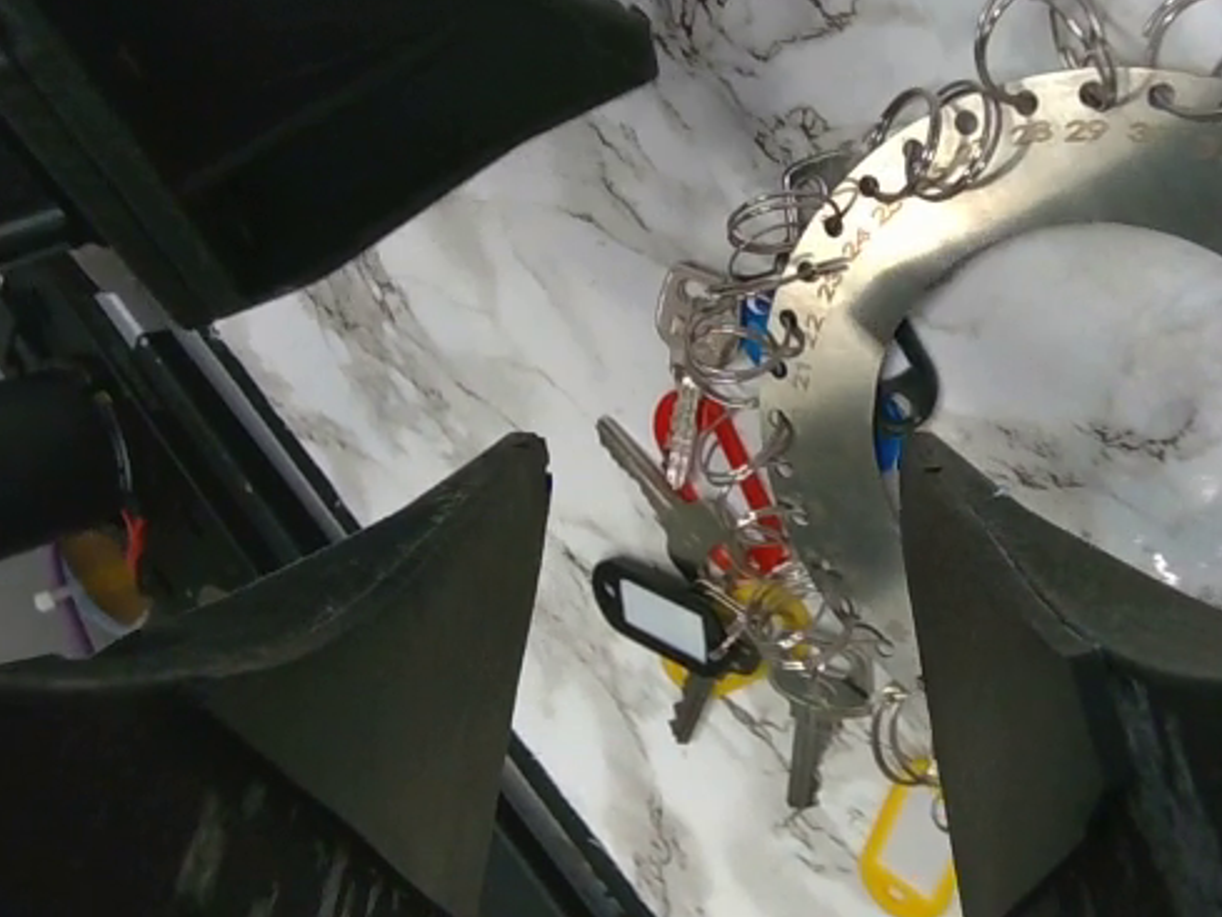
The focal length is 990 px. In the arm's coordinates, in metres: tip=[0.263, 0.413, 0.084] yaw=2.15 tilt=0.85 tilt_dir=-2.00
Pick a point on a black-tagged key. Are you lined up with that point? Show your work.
Black-tagged key: at (655, 608)
Going straight down, the gripper lands at: (889, 369)
Error right in the image ≈ -0.062 m
Error up in the image ≈ -0.069 m
Image right, in the arm's axes = (cos(yaw), sin(yaw)) = (cos(2.15), sin(2.15)) = (-0.547, 0.837)
Image up, in the arm's axes = (-sin(yaw), cos(yaw)) = (-0.837, -0.547)
Move = error right × image right + error up × image up = -0.062 × (-0.547, 0.837) + (-0.069) × (-0.837, -0.547) = (0.092, -0.014) m
Goal = tip + move = (0.263, 0.413) + (0.092, -0.014) = (0.355, 0.399) m
Distance to move = √(0.092² + (-0.014)²) = 0.093 m
Lined up (within 0.02 m)? 0.093 ≥ 0.02, so no
